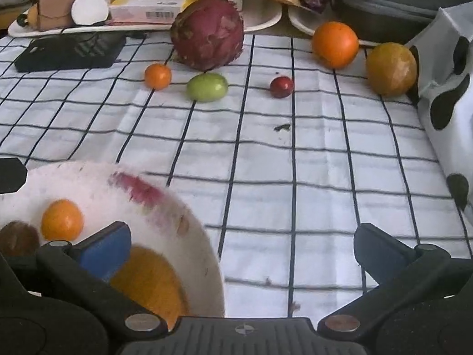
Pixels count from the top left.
**Question:** vertically in the picture, does the small red fruit at (x=281, y=87) go down or up to reach the dark case at (x=394, y=6)?
**Answer:** Up

**Question:** Which side of the small red fruit at (x=281, y=87) is the brownish fruit at (x=390, y=68) on in the image, left or right?
**Answer:** Right

**Question:** Does the green fruit at (x=207, y=87) come in narrower than 0.045m? Yes or no?
**Answer:** Yes

**Question:** To get the cluttered white tray at (x=34, y=29) onto the green fruit at (x=207, y=87), is the required image direction down or up?
**Answer:** Down

**Question:** Seen from the wrist camera, is moving the brownish fruit at (x=390, y=68) toward the green fruit at (x=207, y=87) a move to the right or to the left?
**Answer:** Left

**Question:** The dark case at (x=394, y=6) is the destination. Which way should the green fruit at (x=207, y=87) be pushed: left or right?
**Answer:** Right

**Question:** Getting the large yellow-brown fruit at (x=153, y=284) to the brownish fruit at (x=390, y=68) means moving it which way on screen, right or left?
**Answer:** Right

